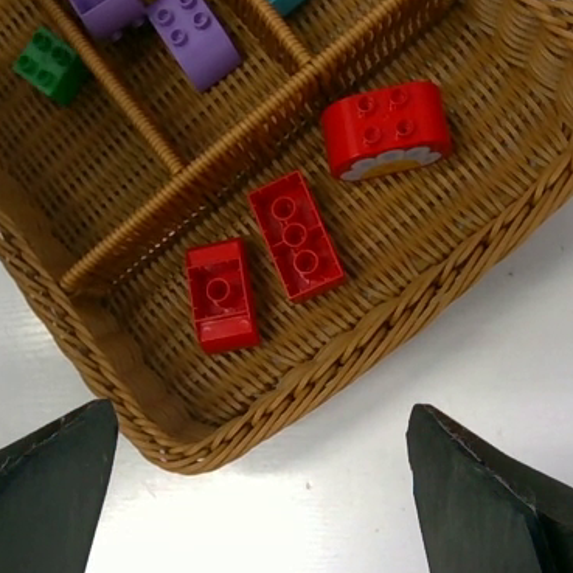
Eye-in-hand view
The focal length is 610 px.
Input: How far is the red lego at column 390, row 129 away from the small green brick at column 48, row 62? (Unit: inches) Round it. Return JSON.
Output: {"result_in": 8}
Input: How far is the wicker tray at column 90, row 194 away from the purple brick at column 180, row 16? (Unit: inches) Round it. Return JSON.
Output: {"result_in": 5}
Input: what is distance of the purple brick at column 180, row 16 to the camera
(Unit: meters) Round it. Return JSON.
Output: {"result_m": 0.34}
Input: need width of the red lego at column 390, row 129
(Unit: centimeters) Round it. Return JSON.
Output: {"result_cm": 4}
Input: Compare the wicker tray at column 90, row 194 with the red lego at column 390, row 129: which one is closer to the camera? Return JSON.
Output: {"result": "red lego"}
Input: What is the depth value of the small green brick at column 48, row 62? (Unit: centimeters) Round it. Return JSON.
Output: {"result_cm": 36}
